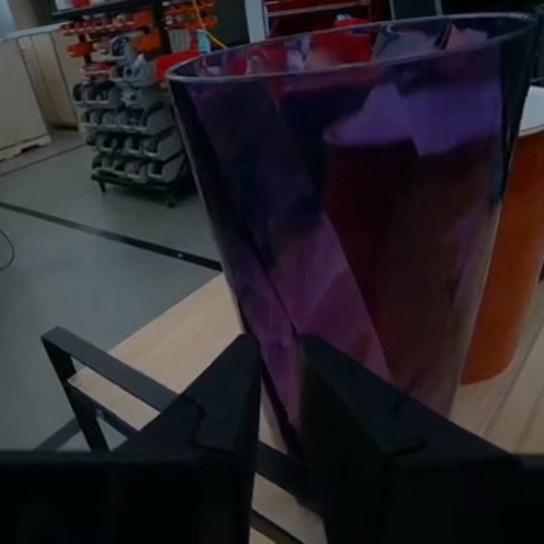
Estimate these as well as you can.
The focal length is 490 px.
<question>the move, not forward, that aims the claw at the purple tumbler at (360,197)? I need it in cm.</question>
<answer>right by 1.5 cm; up by 3.6 cm</answer>
<question>how far in front of the tool tip is the purple tumbler at (360,197), along the approach
I need it in cm.</question>
<answer>0.6 cm</answer>
